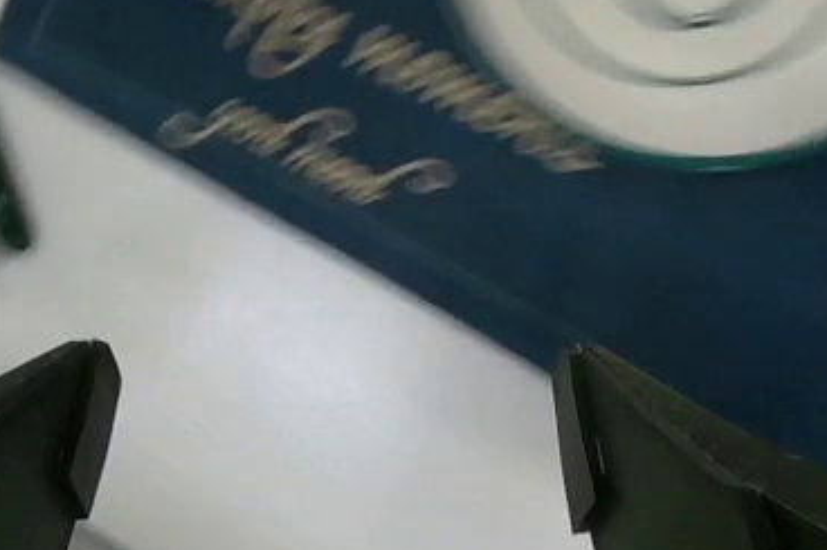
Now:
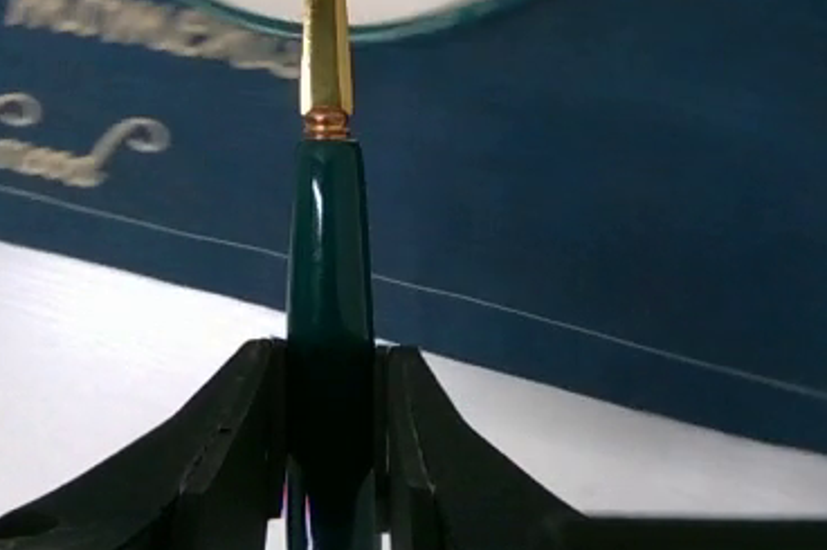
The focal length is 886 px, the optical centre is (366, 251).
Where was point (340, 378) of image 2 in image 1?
moved
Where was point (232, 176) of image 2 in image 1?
[492, 227]
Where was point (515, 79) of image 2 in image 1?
[744, 223]
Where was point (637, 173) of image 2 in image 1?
[815, 322]
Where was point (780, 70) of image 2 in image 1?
out of view
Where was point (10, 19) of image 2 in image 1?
[356, 54]
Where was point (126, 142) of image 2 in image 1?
[415, 175]
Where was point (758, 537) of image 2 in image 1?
on the gripper
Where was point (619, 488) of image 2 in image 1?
out of view
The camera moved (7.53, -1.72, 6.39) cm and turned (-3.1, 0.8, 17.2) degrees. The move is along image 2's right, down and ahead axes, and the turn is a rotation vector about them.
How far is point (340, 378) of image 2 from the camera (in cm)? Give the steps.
In image 1: it moved, so can't triangulate
Depth by eye: about 13.4 cm
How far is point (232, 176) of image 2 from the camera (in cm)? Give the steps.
In image 1: (492, 227)
Lens distortion: small
With the camera's turn undone = (492, 227) rotated by (3.1, -0.8, -17.2) degrees = (460, 145)
Shift in x = 460 - 232 = 228 px
Pixels from centre = 460 - 366 = 94 px
Depth = (focal length * move right - pixels from centre * move ahead) / shift = (886 * 7.53 - 94 * 6.39) / 228 = (6671.58 - 600.66) / 228 = 6070.92 / 228 = 26.6 cm
